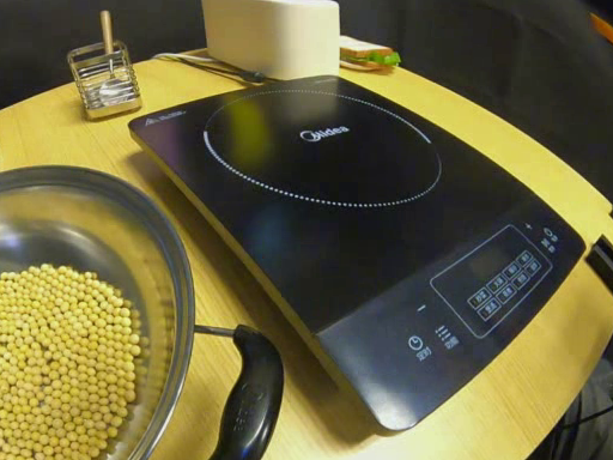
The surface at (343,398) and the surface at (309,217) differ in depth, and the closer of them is the surface at (343,398).
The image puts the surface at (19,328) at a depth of 7.4 inches.
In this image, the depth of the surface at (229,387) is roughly 8.1 inches.
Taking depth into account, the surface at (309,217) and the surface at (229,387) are 5.1 inches apart.
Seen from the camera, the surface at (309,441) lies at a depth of 7.4 inches.
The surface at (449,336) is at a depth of 7.7 inches.
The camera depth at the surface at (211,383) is 8.0 inches.
